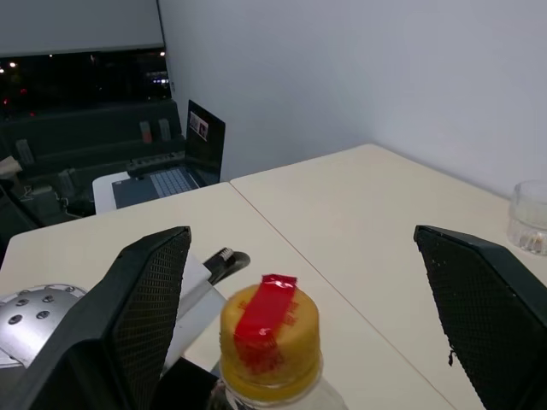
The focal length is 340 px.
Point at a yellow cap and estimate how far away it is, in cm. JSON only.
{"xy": [297, 371], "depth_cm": 10.2}
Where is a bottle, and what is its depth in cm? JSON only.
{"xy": [270, 359], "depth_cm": 10.0}
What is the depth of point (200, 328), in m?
0.112
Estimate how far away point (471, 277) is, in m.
0.075
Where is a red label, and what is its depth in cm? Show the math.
Position in the image: (262, 318)
Endpoints: (253, 371), (272, 274)
Apparent size = √((272 − 253)² + (371 − 274)²) = 99 px
True size ≈ 3.3 cm
Distance from the camera = focal length × true size / apparent size = 340 × 3.3 / 99 = 11.3 cm
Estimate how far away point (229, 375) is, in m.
0.111
